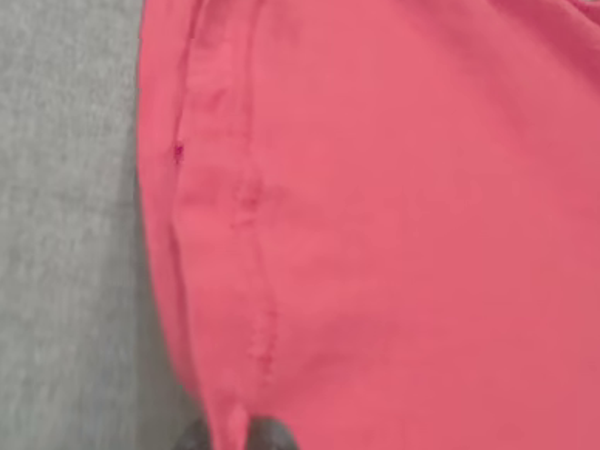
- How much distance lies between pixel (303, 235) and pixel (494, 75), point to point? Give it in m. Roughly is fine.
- Straight line: 0.12 meters.
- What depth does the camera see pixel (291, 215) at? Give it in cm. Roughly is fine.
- The depth is 18 centimeters.
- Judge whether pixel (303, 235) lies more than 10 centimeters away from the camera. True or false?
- true
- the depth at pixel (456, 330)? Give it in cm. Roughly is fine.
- Close to 18 centimeters.
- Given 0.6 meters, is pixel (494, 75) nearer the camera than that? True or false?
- true
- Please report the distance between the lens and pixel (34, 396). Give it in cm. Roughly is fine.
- Estimated at 12 centimeters.
